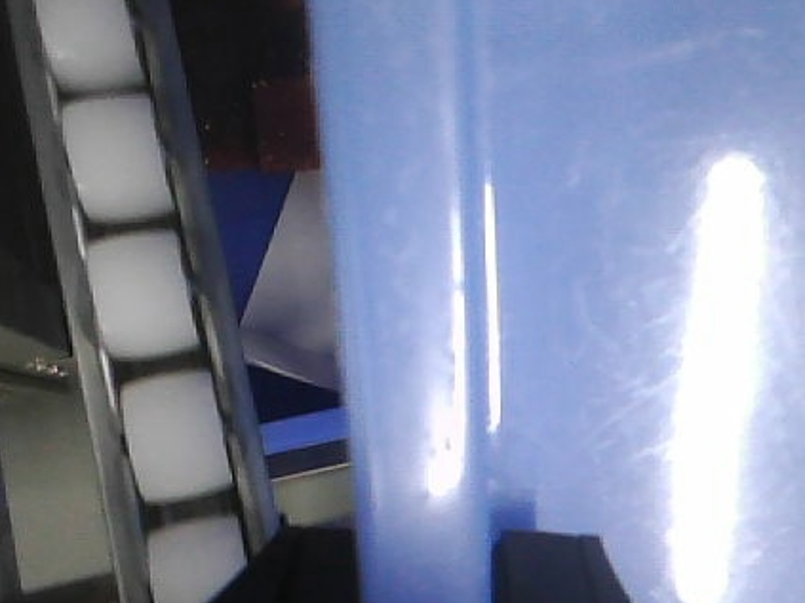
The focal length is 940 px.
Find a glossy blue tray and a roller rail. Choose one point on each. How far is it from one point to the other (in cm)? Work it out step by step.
Glossy blue tray: at (781, 362), depth ≈ 14.4 cm
Roller rail: at (143, 305), depth ≈ 22.3 cm
Difference across the image ≈ 12.1 cm
Depth difference = 22.3 − 14.4 = 7.9 cm
Straight-line distance = √(difference across the image² + depth difference²) = √(12.1² + 7.9²) = 14.5 cm
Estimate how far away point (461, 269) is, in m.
0.08
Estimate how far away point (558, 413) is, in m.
0.14
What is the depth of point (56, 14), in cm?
22.9
